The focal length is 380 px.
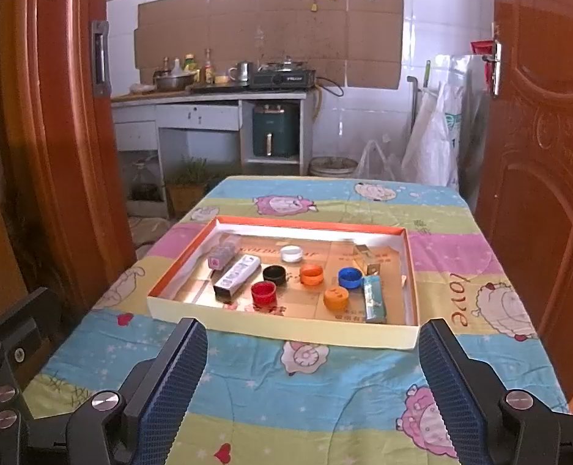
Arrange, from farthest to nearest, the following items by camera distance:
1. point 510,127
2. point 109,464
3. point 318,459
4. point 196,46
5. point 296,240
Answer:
point 196,46 > point 510,127 > point 296,240 > point 318,459 > point 109,464

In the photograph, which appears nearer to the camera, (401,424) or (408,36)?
(401,424)

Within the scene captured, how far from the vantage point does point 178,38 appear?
2231mm

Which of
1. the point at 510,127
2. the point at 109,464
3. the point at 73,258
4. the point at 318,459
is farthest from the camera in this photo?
the point at 510,127

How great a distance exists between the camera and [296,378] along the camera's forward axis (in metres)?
0.338

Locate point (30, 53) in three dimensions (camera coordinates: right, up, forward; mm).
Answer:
(-278, 187, 302)

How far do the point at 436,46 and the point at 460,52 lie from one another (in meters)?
0.157

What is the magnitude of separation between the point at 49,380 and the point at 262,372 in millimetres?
229

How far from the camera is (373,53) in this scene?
2.066 metres

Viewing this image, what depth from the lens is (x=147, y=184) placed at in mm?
2260

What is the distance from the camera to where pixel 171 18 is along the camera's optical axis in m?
2.182

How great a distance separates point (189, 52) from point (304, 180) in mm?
1902

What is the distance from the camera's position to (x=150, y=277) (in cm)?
49.2

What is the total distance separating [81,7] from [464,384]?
0.494 metres

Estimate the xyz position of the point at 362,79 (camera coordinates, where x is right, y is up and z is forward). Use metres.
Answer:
(0.453, 0.938, 2.141)

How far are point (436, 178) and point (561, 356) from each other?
1.078 metres

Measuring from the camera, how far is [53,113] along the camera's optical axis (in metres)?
0.354

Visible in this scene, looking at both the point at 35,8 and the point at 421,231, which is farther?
the point at 421,231

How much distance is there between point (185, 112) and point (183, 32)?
2.515 ft

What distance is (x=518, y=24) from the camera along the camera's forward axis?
787 mm

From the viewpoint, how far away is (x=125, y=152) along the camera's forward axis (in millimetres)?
2135

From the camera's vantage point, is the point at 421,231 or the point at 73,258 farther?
the point at 421,231

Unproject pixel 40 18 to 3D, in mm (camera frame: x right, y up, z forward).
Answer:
(-273, 227, 295)
